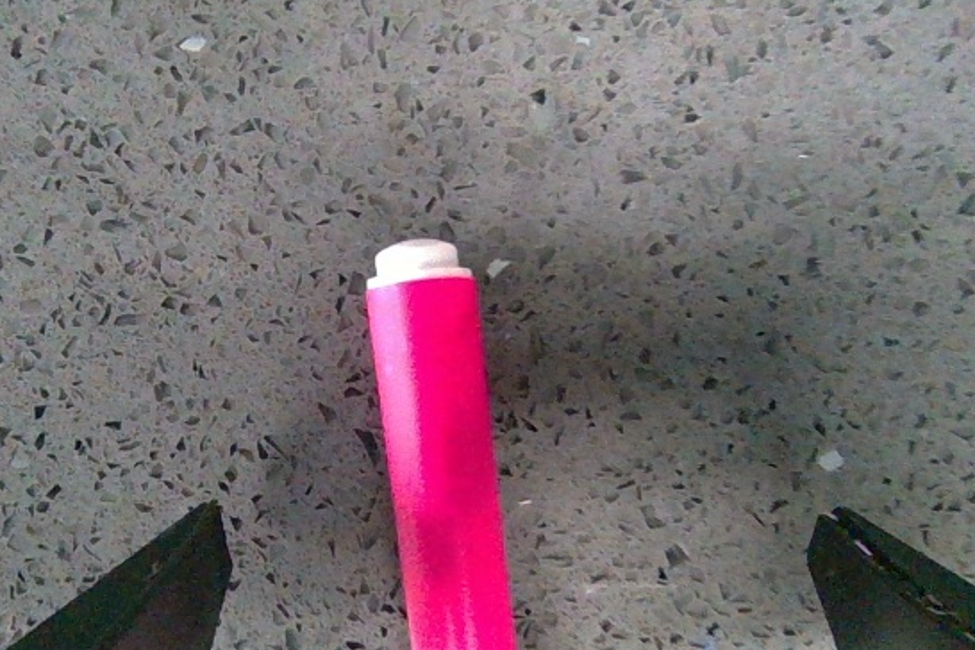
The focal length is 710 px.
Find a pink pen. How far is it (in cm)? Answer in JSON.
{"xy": [424, 318], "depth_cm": 9.4}
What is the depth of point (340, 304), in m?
0.107
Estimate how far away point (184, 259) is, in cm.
10.7
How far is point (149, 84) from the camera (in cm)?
10.6
